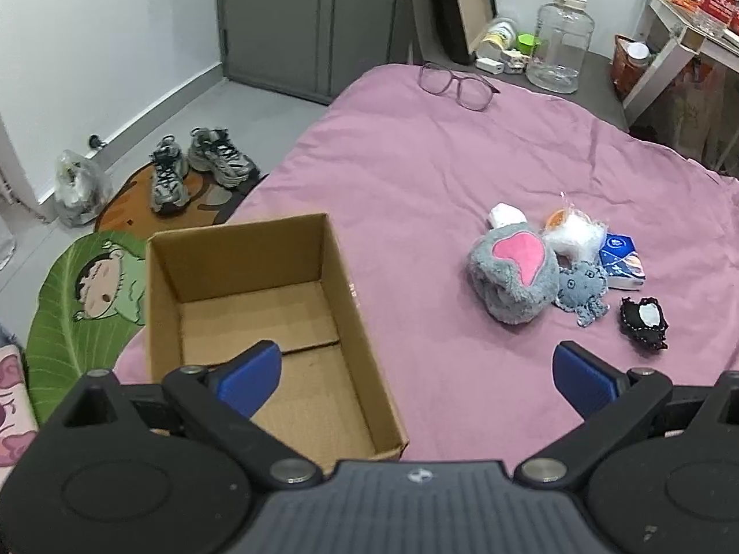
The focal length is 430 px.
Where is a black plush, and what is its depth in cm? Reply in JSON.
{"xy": [649, 335], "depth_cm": 38.4}
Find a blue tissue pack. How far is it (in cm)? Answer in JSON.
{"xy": [620, 259], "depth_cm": 45.0}
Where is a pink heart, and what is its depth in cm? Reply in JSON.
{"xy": [524, 249], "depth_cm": 38.4}
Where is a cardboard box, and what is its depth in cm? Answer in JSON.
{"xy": [226, 288], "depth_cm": 36.9}
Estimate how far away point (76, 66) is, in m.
0.86
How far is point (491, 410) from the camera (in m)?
0.35
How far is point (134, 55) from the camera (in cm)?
106.7
